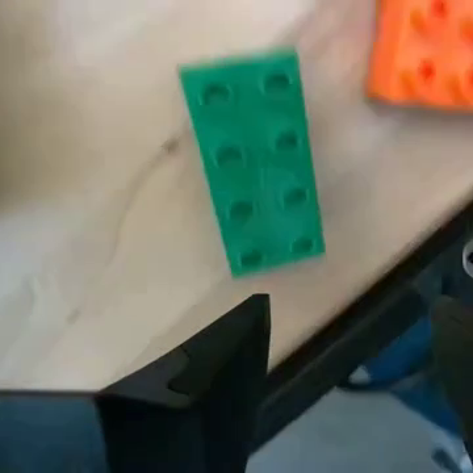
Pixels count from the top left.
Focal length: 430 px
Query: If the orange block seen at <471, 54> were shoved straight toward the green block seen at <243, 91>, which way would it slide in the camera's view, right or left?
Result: left
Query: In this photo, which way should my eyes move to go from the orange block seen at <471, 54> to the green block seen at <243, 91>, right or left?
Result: left
